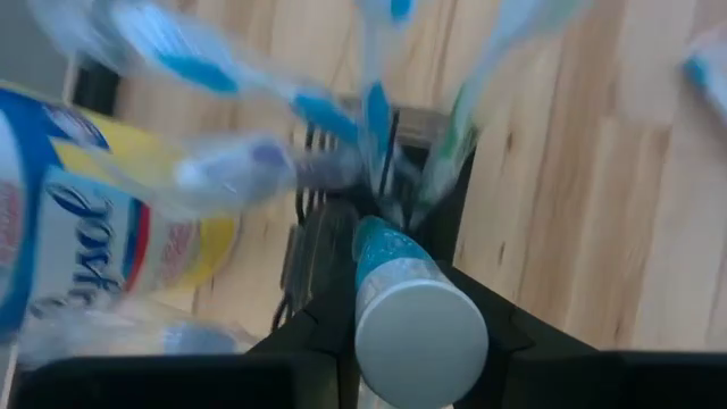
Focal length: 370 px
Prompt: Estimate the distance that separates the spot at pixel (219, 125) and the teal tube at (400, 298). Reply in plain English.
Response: 253 mm

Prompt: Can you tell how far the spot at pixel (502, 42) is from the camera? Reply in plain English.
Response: Close to 254 mm.

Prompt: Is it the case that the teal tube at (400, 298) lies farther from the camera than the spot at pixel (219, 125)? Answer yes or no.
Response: no

